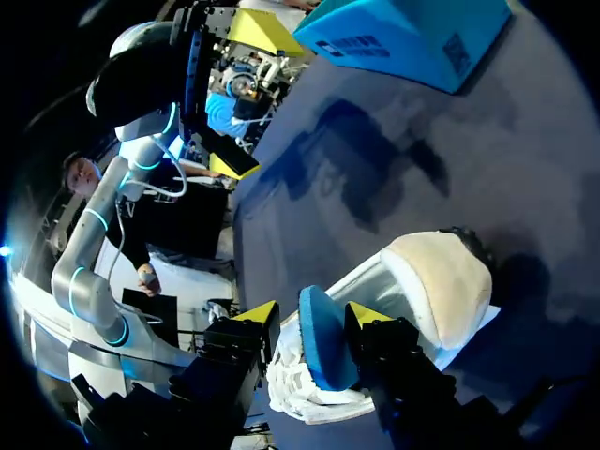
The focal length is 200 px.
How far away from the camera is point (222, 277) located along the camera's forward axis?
310.4 cm

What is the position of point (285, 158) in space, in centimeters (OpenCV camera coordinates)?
(-6.7, -17.3, 45.3)

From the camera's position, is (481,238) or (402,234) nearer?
(481,238)

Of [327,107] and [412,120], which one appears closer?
[412,120]

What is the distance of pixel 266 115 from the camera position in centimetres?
221.7

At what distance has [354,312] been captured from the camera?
97 millimetres

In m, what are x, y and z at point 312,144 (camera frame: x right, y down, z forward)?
(-0.001, -0.169, 0.365)

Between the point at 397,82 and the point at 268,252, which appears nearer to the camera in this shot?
the point at 397,82

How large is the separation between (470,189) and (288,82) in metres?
3.312

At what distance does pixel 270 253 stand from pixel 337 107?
0.327 meters

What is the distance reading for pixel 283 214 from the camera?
0.397 metres

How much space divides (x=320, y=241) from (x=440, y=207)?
0.175m

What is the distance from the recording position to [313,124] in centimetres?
38.2

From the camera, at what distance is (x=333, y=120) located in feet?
1.064

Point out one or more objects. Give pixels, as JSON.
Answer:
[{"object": "blue foam insole", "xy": [325, 342]}]

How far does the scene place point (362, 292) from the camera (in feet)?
0.419

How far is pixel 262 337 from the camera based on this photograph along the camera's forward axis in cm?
8.0

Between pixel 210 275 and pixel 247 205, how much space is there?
2929mm
